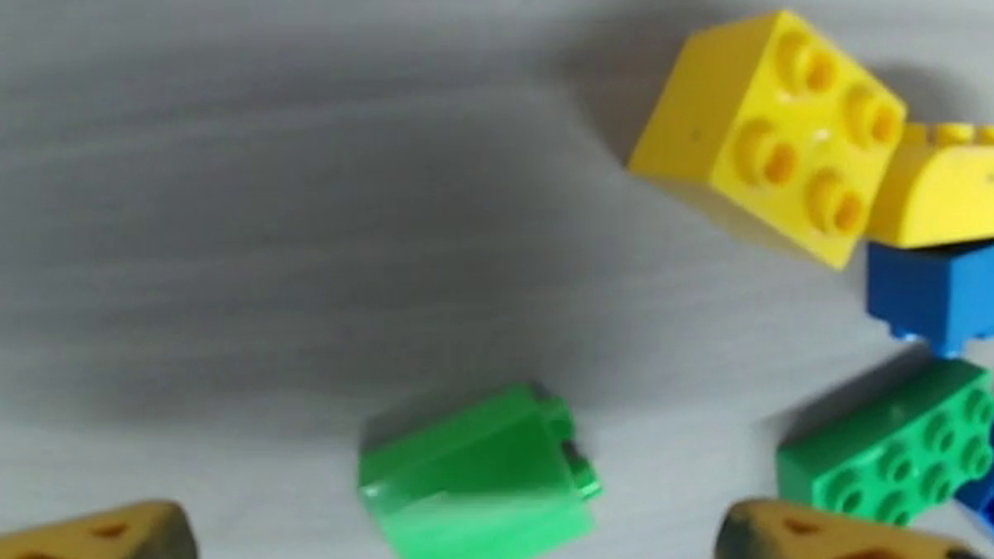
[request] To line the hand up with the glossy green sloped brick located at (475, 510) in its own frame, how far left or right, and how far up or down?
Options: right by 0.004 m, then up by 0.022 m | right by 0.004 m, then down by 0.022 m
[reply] right by 0.004 m, then down by 0.022 m
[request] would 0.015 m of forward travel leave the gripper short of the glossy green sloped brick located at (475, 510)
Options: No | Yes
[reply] Yes
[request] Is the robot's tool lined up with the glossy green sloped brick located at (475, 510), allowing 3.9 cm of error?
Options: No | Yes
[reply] Yes
